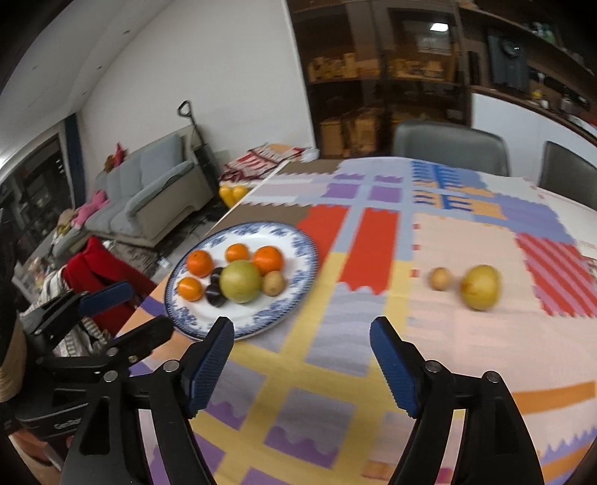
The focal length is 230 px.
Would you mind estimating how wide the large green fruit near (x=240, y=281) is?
4.9 cm
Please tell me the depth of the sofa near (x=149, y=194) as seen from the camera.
140.3 cm
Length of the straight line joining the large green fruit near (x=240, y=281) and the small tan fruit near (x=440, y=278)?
21.8 cm
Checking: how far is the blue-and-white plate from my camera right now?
24.2 cm
